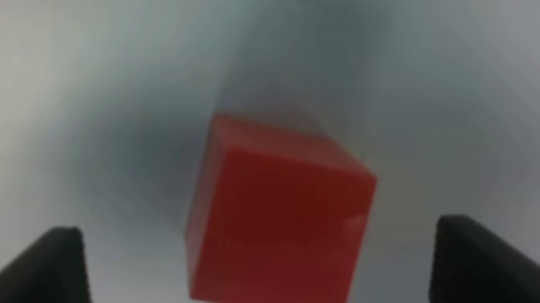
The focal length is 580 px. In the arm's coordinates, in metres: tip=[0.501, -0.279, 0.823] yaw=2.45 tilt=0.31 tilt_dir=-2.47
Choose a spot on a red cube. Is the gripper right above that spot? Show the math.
Red cube: pixel (280, 233)
Going straight down, the gripper lands at: (235, 218)
Gap right in the image ≈ 0.011 m
Gap up in the image ≈ -0.004 m
Image right, in the arm's axes = (cos(yaw), sin(yaw)) = (cos(2.45), sin(2.45)) = (-0.770, 0.638)
Image up, in the arm's axes = (-sin(yaw), cos(yaw)) = (-0.638, -0.770)
Move = gap right × image right + gap up × image up = 0.011 × (-0.770, 0.638) + (-0.004) × (-0.638, -0.770) = (-0.006, 0.010) m
New position = tip + move = (0.501, -0.279) + (-0.006, 0.010) = (0.495, -0.269) m
Distance to move = √((-0.006)² + 0.010²) = 0.012 m
Lined up (within 0.02 m)? 0.012 < 0.02, so yes
